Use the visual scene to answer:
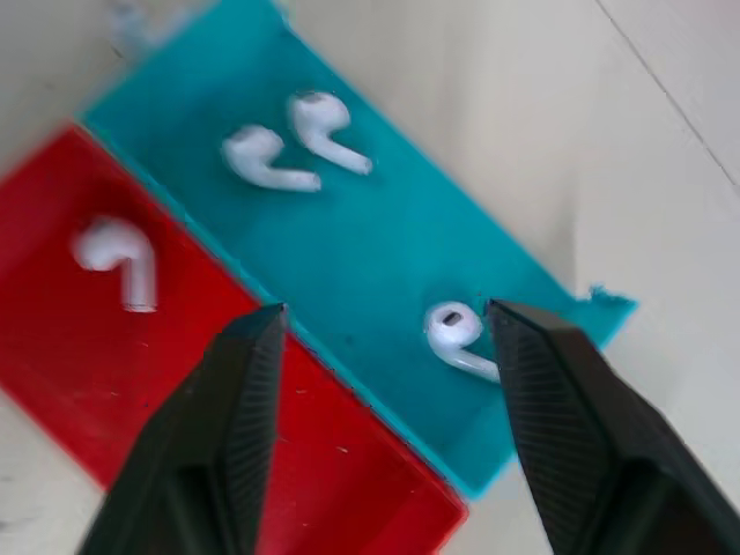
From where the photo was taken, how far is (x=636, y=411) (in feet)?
0.212

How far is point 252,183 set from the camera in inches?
8.64

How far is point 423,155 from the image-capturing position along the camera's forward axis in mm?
236

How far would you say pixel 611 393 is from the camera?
66 millimetres

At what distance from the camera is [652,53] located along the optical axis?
268 mm

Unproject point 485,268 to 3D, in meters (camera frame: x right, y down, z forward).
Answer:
(0.061, -0.004, 0.230)

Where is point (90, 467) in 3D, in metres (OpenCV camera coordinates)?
(-0.118, 0.083, 0.196)

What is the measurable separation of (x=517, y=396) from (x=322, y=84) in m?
0.196

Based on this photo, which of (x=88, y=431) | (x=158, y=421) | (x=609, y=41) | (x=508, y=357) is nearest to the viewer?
(x=158, y=421)

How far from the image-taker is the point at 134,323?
206 millimetres

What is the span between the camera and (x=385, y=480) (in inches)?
7.82

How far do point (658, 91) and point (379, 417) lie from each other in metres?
0.246

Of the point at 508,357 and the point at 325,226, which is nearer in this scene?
the point at 508,357

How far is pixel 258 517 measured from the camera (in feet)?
0.245

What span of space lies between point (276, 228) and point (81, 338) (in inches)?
3.95

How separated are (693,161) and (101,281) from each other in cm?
32.0

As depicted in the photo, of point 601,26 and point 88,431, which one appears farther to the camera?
point 601,26

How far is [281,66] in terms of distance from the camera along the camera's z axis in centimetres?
23.0

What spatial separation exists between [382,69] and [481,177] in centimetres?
7.9

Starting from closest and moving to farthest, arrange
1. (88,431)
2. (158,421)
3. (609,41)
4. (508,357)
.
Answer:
(158,421)
(508,357)
(88,431)
(609,41)

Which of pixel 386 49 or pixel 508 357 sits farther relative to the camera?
pixel 386 49

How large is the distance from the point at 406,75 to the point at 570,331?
0.677 feet

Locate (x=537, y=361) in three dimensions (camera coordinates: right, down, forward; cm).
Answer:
(3.0, 1.4, 7.7)
